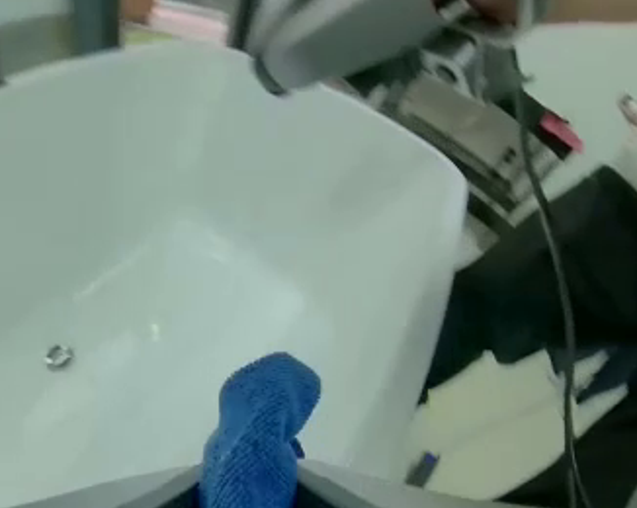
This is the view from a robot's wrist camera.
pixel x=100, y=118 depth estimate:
17.9 inches
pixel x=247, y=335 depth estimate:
24.6 inches
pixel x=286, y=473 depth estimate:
3.0 inches
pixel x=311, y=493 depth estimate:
2.8 inches
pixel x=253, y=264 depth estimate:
30.8 inches
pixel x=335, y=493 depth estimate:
2.8 inches
